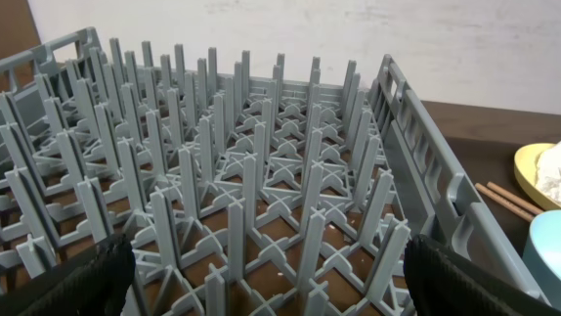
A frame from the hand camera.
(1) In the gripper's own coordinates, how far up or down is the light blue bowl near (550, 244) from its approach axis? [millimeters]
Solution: 135 millimeters down.
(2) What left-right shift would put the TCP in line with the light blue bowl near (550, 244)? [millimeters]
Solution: 255 millimeters to the right.
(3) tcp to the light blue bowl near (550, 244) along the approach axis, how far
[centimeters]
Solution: 14 centimeters.
